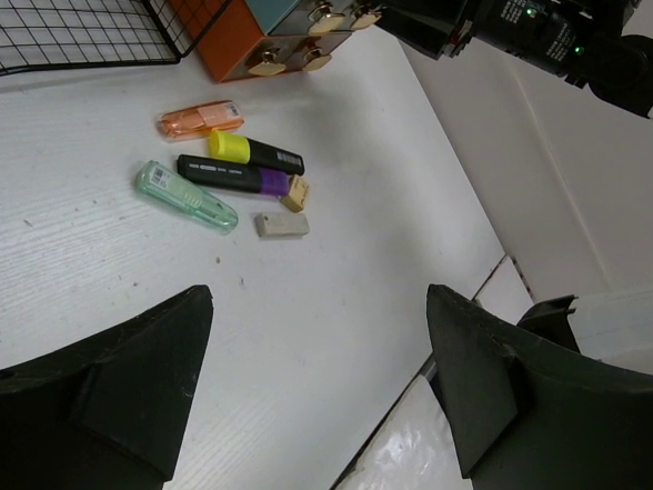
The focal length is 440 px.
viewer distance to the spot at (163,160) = 348 millimetres.
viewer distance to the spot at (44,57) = 307 millimetres.
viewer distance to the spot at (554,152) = 714 millimetres.
